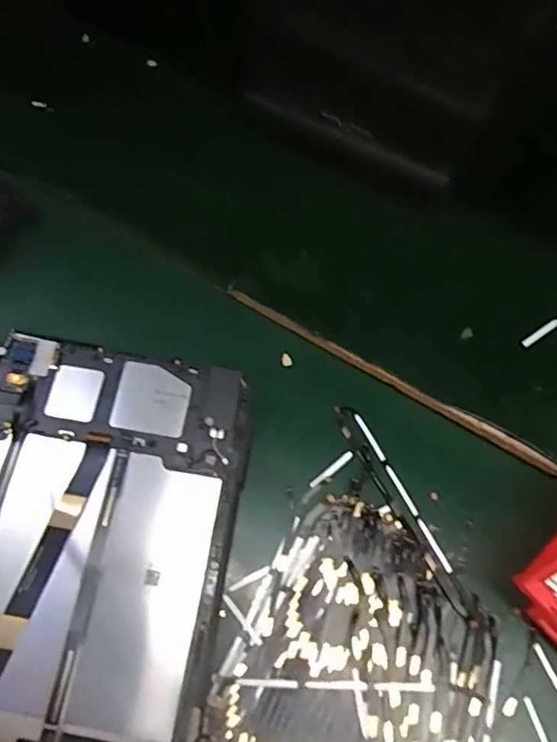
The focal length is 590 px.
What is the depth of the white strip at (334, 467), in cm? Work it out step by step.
Edge pixels: (310, 488), (352, 452)
Physical size ≈ 3.3 cm
Size in pixels = sqrt((352 - 310)^2 + (488 - 452)^2) = 55 px
Depth = focal length * physical size / size in pixels = 590 * 3.3 / 55 = 35.4 cm
